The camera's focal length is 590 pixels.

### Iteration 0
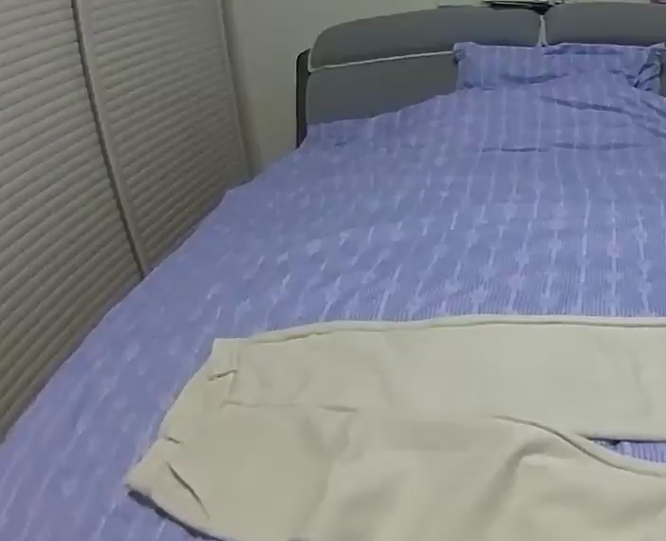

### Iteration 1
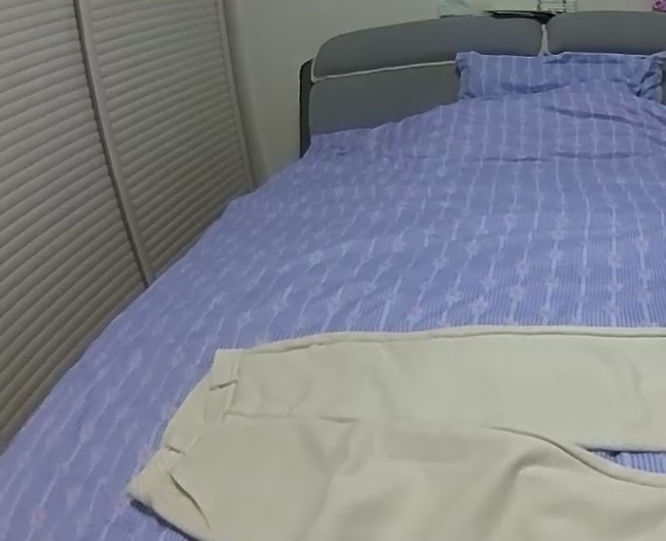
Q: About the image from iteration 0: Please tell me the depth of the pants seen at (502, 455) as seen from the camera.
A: 1.8 ft.
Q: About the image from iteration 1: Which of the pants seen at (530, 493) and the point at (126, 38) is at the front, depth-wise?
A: The pants seen at (530, 493).
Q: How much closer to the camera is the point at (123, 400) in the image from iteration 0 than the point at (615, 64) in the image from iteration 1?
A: 2.8 ft.
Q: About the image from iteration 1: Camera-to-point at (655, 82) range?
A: 5.4 ft.
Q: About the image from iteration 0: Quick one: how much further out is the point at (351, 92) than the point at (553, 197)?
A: 3.2 ft.
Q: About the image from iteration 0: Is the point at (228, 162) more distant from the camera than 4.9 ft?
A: Yes.
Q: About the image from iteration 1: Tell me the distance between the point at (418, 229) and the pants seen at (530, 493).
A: 2.4 ft.
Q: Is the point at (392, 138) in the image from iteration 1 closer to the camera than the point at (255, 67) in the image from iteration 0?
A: Yes.
